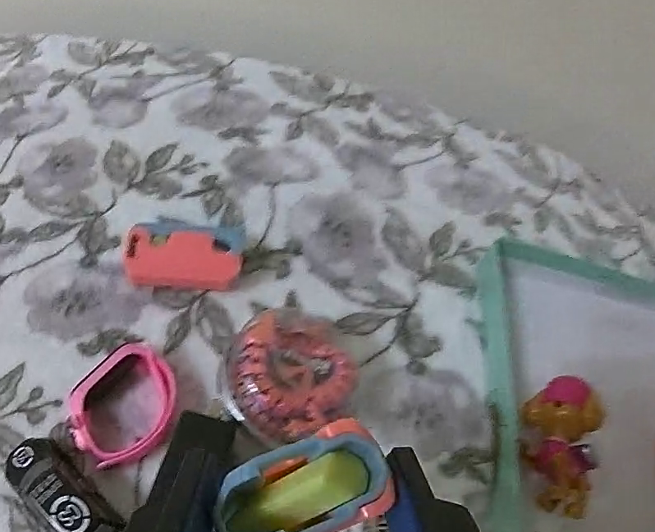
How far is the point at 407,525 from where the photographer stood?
0.093 metres

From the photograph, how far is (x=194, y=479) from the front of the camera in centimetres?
9.6

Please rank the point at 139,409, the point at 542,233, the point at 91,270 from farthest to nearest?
the point at 542,233 > the point at 91,270 > the point at 139,409

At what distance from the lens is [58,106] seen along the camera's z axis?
1.226 ft

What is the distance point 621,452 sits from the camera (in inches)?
11.13

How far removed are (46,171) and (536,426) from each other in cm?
37.6

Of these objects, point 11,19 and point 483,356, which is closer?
point 483,356

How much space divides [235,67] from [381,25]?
141 mm

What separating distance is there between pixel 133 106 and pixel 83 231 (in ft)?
0.458

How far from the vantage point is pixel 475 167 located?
419 millimetres

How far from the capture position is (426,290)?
329 mm

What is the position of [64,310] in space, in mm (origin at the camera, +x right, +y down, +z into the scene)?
(-154, 23, 267)

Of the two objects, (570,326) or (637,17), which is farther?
(637,17)

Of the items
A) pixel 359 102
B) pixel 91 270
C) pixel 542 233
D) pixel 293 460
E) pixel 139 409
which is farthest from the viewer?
pixel 359 102

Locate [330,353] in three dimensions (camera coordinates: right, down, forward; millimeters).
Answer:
(2, 44, 253)

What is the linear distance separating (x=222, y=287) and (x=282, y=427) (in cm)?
10.1

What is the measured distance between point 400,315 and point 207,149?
189 millimetres

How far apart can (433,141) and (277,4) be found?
195 millimetres

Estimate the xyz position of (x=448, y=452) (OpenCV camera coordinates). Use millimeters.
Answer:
(70, 103, 265)

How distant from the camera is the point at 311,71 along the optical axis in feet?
1.501

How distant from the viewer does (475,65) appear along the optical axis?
1.453ft

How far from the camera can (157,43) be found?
45.4 centimetres
